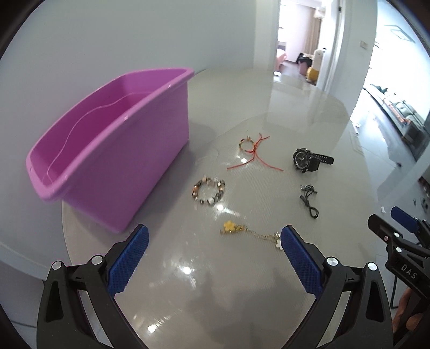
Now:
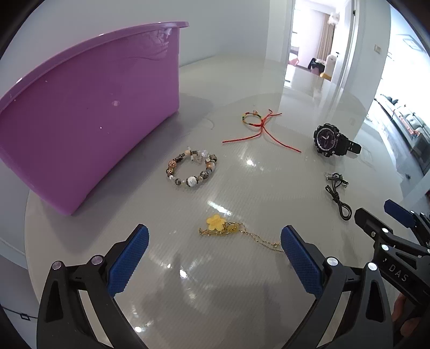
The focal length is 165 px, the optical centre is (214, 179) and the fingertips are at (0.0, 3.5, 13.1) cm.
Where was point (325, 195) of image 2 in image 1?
[300, 201]
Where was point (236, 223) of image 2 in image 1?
[241, 225]
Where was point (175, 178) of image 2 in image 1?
[199, 199]
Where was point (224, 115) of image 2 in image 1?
[225, 142]
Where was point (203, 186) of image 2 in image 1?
[218, 202]
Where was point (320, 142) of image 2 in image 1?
[297, 162]
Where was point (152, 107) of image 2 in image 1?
[173, 145]
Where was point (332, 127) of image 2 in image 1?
[306, 151]
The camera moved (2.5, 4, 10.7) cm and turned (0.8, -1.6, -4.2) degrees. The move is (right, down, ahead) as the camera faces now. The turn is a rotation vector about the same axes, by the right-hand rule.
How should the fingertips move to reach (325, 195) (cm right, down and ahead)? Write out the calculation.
Same point in image 1: (300, 201)
Lens distortion: too large to triangulate
Estimated depth ~ 18.8 cm
Right of the camera ~ 15.1 cm
Down from the camera ~ 2.1 cm
Offset = (right, down, depth) - fingertips = (15.1, 2.1, 18.8) - (0.0, 3.5, 13.1) = (15.1, -1.4, 5.7) cm
Is that point where the fingertips would close? no
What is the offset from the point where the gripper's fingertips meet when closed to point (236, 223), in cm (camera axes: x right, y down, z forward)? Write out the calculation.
Same point in image 1: (241, 225)
Lens distortion: small
With the camera's turn undone = (241, 225) rotated by (-0.8, 1.6, 4.2) degrees = (242, 230)
Parallax in y = 230 - 223 = 7 px, too small to triangulate
Estimated depth ~ 16.3 cm
Right of the camera = (x - centre x) * depth / focal length = (236 - 214) * 16.3 / 165 = 2.2 cm
Down from the camera = (y - centre y) * depth / focal length = (223 - 179) * 16.3 / 165 = 4.3 cm
Offset = (right, down, depth) - fingertips = (2.2, 4.3, 16.3) - (0.0, 3.5, 13.1) = (2.2, 0.8, 3.2) cm
Is that point where the fingertips would close? no
